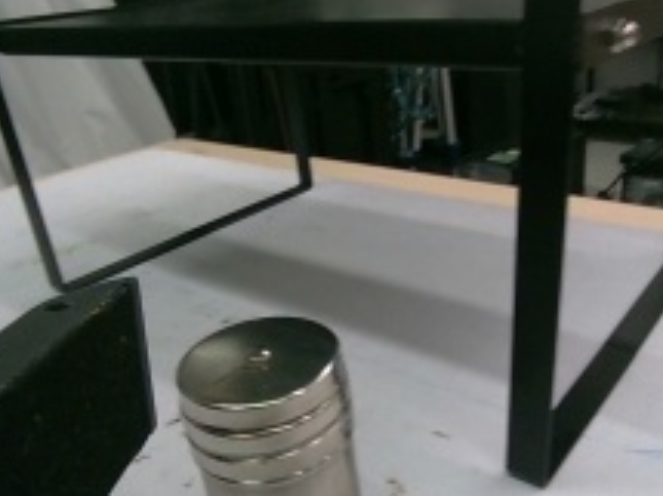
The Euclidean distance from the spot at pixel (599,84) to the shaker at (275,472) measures one hundred thirty-eight inches.
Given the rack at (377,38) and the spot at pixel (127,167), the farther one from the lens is the spot at pixel (127,167).
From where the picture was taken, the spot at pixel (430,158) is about one hundred four inches away.
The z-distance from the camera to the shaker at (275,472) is six inches.
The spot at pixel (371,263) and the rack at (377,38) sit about eight inches from each other.
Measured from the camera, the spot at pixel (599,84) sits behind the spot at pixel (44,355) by one hundred twenty-five inches.
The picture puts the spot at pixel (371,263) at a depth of sixteen inches.
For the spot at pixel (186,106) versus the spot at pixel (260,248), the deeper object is the spot at pixel (186,106).
